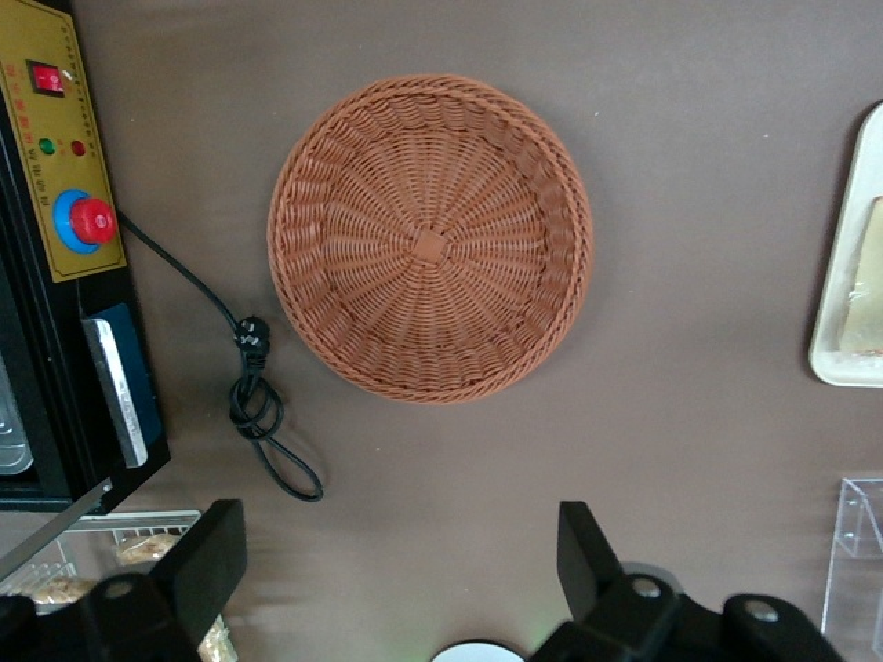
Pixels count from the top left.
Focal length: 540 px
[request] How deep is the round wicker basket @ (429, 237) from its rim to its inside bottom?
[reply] Approx. 4.5 centimetres
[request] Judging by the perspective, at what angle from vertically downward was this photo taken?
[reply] Approx. 18 deg
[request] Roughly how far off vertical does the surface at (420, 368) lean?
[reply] Approx. 38 deg
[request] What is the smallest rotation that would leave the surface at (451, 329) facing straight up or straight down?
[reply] Approx. 1 deg
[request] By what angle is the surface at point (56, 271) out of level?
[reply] Approx. 88 deg
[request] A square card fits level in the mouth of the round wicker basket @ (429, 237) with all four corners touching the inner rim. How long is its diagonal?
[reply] Approx. 27.4 centimetres
